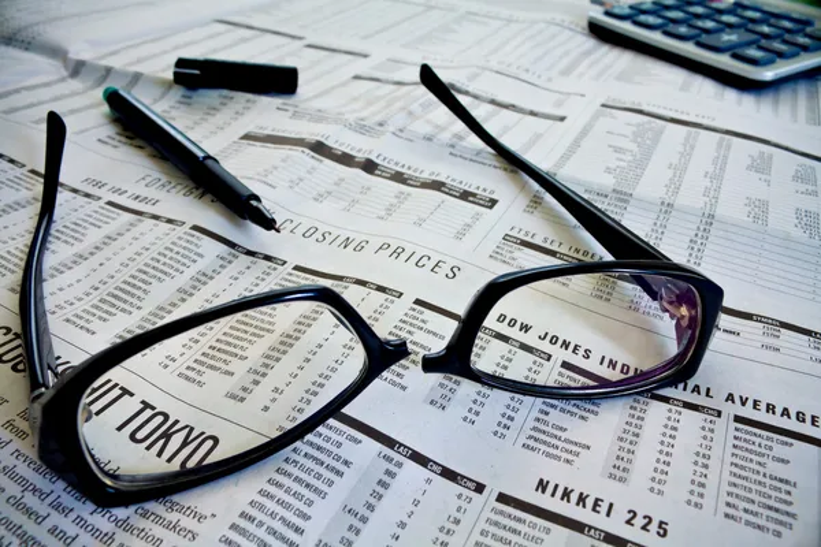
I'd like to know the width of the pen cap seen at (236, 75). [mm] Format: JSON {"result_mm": 10}
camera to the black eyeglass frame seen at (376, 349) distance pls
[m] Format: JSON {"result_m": 0.167}
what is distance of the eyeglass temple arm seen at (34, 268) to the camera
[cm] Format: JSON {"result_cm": 19.2}
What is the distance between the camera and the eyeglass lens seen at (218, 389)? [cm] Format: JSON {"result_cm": 17.1}
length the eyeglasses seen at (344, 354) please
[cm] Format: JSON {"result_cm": 15.0}
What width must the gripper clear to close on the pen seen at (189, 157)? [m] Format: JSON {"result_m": 0.008}
